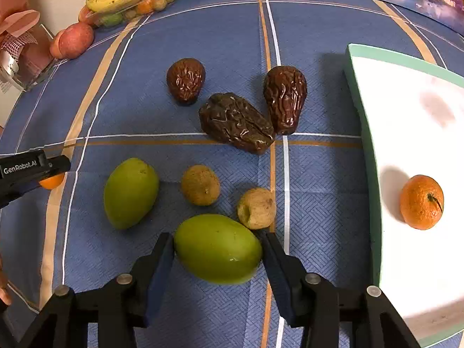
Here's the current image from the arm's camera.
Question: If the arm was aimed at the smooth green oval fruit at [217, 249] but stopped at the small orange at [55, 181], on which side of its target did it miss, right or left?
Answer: left

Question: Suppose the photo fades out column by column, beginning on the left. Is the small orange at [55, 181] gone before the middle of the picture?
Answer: yes

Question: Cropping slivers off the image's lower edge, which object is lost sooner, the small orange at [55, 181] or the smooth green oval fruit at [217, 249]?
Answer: the smooth green oval fruit

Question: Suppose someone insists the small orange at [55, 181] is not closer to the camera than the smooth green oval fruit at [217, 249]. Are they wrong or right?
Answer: right

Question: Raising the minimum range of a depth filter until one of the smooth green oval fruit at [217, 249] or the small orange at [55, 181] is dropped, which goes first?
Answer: the smooth green oval fruit

